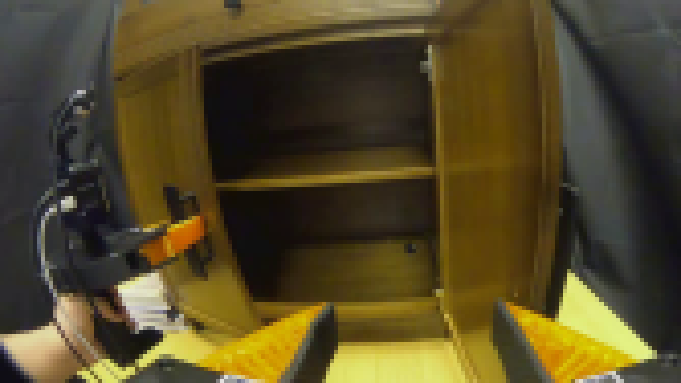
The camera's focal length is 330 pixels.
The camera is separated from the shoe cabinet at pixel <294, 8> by 12.6 inches.
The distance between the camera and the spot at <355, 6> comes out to 12.1 inches.
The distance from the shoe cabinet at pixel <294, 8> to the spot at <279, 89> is 11.6 inches.
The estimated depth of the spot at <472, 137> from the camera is 8.0 inches.
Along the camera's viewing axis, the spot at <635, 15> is 13.3 inches out.
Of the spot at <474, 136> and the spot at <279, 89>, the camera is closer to the spot at <474, 136>.
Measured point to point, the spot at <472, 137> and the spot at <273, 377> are 7.9 inches apart.
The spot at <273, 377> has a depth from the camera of 3.3 inches.
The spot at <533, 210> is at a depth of 4.7 inches.
